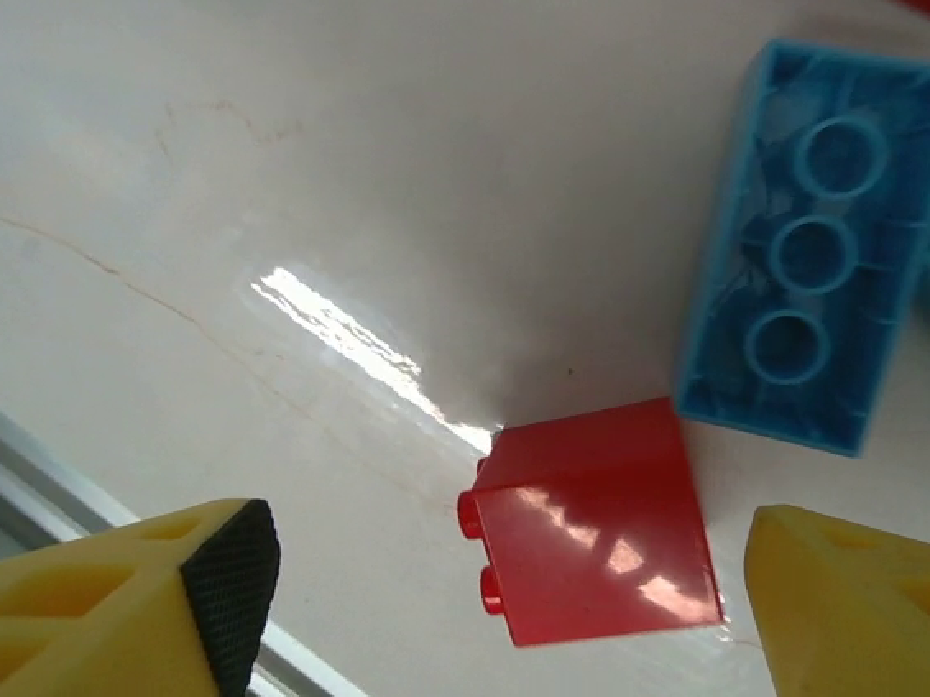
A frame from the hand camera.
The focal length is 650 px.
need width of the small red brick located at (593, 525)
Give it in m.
0.038 m
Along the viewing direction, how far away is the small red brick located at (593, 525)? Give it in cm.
11.1 cm
